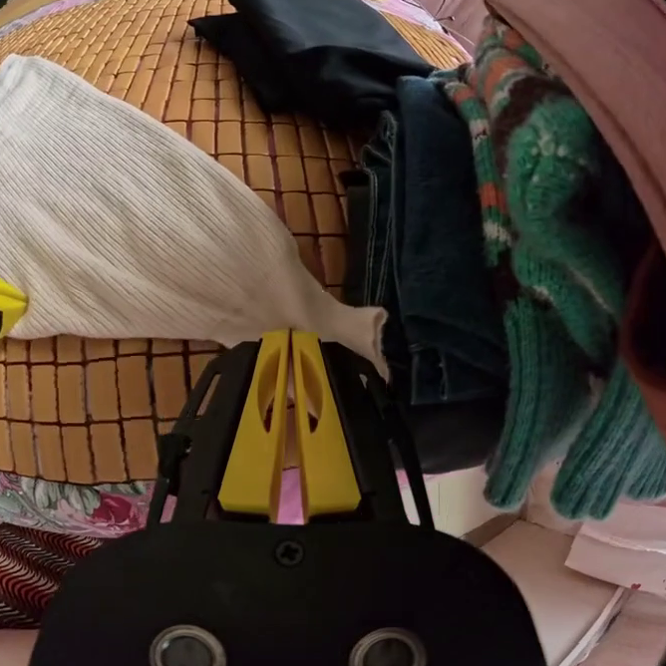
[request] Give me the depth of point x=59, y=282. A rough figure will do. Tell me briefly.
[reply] About 14 centimeters from the camera.
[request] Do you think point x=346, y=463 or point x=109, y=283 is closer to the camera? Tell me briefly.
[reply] Point x=346, y=463 is nearer the lens.
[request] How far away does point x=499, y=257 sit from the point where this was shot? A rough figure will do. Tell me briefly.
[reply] I'd estimate 12 centimeters.
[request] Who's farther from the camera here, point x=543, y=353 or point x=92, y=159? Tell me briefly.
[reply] It would be point x=92, y=159.
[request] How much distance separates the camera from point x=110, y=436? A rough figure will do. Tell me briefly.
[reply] Its depth is about 15 centimeters.
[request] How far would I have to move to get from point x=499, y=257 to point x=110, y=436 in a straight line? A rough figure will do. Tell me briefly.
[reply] They're about 26 centimeters apart.
